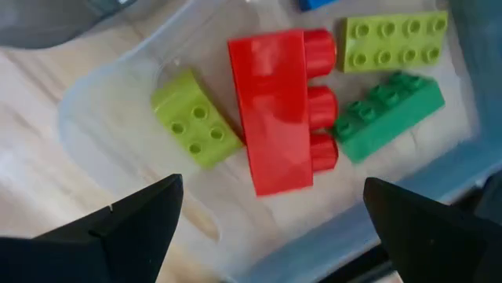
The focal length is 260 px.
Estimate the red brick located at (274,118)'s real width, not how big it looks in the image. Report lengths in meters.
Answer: Somewhere near 0.057 m.
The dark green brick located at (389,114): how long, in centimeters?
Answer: Somewhere around 6.5 cm.
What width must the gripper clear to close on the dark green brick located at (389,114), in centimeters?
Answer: Probably around 3.4 cm.
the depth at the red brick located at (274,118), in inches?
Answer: Approximately 5.5 in.
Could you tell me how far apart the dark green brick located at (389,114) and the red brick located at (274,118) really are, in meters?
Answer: Around 0.071 m.
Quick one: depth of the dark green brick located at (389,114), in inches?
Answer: The dark green brick located at (389,114) sits about 6.0 in away.
